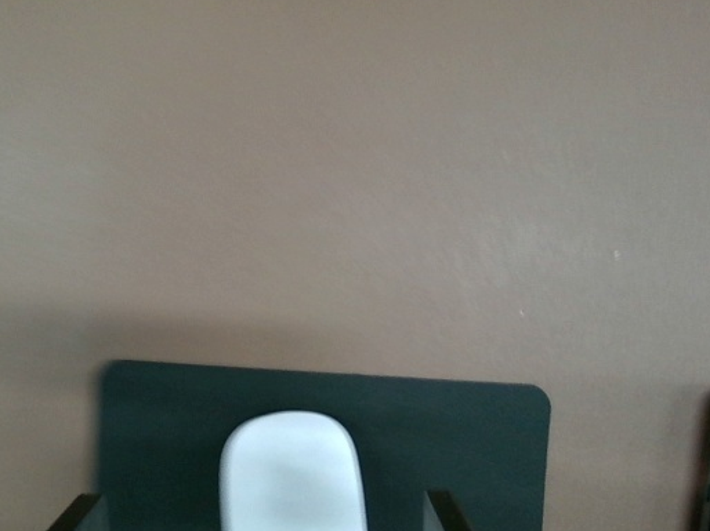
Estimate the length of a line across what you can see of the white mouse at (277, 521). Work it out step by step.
Real size ≈ 6.0 cm
Edges: (222, 525), (365, 515)
Apparent size = sqrt((365 - 222)^2 + (525 - 515)^2) = 143 px
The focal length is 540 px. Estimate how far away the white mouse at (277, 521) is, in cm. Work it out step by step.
Depth = focal length * real size / apparent size = 540 * 6.0 / 143 = 22.7 cm
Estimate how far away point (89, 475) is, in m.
0.236
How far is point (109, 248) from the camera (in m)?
0.232
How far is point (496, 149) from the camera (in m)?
0.228
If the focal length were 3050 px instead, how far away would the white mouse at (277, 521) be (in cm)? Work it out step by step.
Depth = focal length * real size / apparent size = 3050 * 6.0 / 143 = 128.0 cm
